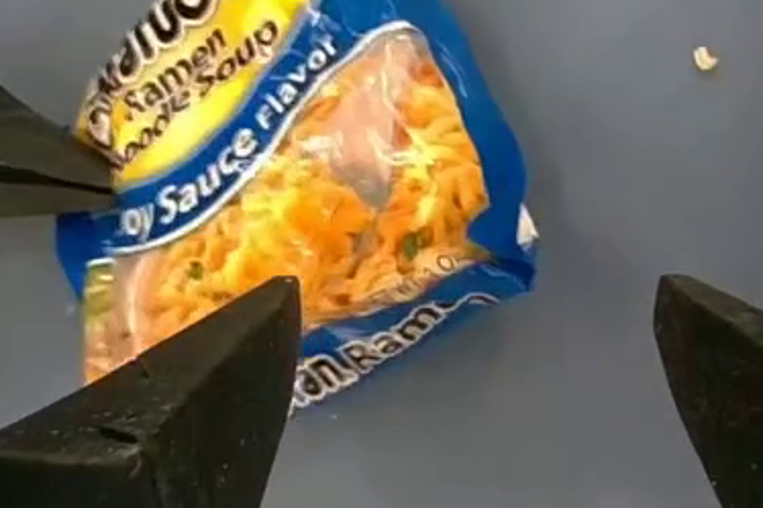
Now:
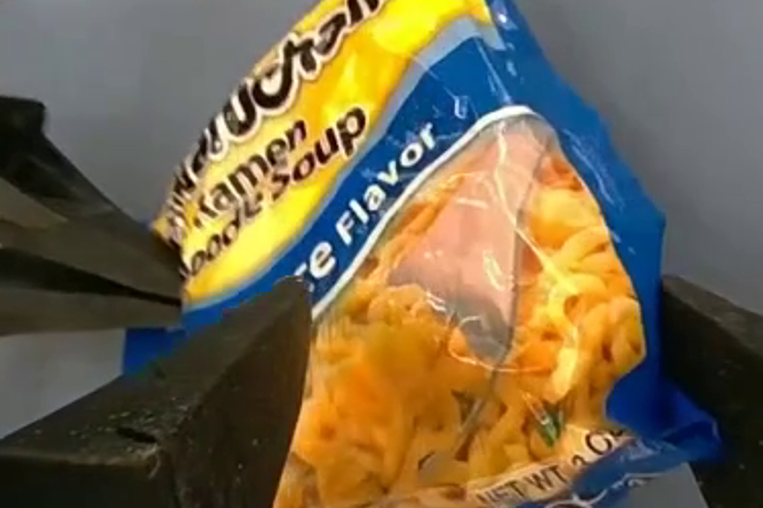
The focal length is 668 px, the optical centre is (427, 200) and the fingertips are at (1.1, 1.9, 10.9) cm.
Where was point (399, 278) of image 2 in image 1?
[307, 153]
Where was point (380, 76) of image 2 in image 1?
out of view
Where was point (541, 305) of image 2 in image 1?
[411, 167]
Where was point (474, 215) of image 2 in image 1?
[364, 105]
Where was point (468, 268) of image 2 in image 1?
[360, 145]
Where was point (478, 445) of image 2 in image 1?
[363, 267]
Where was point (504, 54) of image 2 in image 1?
out of view
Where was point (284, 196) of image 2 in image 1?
[210, 94]
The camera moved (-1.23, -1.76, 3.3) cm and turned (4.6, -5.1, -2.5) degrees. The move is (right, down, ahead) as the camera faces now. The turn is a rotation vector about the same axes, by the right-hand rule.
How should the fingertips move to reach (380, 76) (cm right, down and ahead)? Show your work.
In image 1: out of view, so can't triangulate
Depth by eye ≈ 12.8 cm
Right of the camera = (x - centre x) · depth / focal length = (380 - 427) · 12.8 / 668 = -0.9 cm
Down from the camera = (y - centre y) · depth / focal length = (76 - 200) · 12.8 / 668 = -2.4 cm
From the fingertips = (right, down, depth) - fingertips = (-0.9, -2.4, 12.8) - (1.1, 1.9, 10.9) = (-2.0, -4.3, 1.9) cm
Is that point where the fingertips would close? no
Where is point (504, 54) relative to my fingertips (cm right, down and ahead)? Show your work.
In image 1: out of view, so can't triangulate
Depth by eye ≈ 12.3 cm
Right of the camera = (x - centre x) · depth / focal length = (504 - 427) · 12.3 / 668 = 1.4 cm
Down from the camera = (y - centre y) · depth / focal length = (54 - 200) · 12.3 / 668 = -2.7 cm
From the fingertips = (right, down, depth) - fingertips = (1.4, -2.7, 12.3) - (1.1, 1.9, 10.9) = (0.3, -4.6, 1.4) cm
Is that point where the fingertips would close? no
